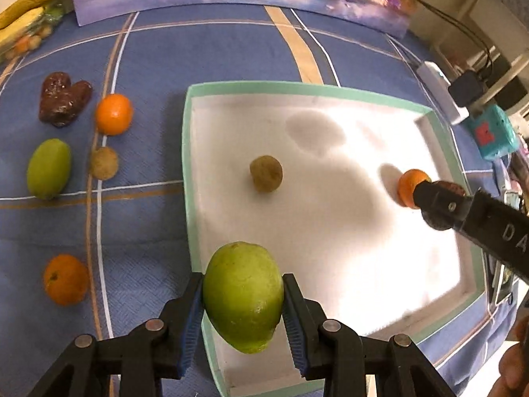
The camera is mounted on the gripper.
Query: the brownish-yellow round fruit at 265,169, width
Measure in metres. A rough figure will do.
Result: Something like 0.02 m.
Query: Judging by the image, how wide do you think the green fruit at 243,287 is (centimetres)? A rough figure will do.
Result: Looks like 4 cm.
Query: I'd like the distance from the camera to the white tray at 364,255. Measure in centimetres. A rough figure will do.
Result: The depth is 18 cm.
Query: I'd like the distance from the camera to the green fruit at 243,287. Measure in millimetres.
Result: I'd say 95 mm.
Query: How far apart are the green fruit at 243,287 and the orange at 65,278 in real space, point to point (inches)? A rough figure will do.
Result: 5 in
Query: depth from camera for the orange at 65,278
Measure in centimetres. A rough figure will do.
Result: The depth is 13 cm.
